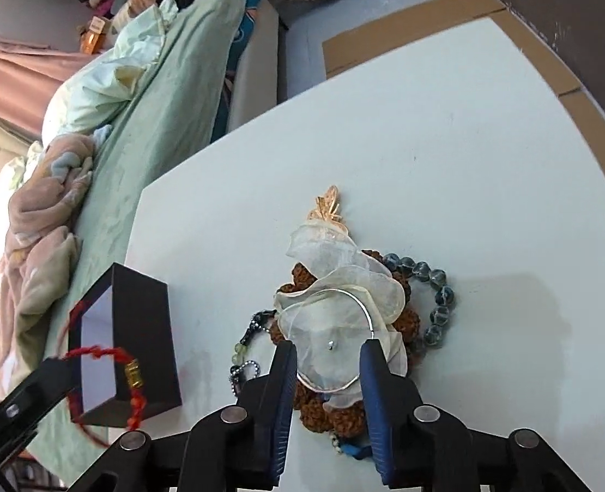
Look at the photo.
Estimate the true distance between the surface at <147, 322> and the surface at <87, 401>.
4.4 in
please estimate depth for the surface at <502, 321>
5.3 in
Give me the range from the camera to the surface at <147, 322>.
9.9 in
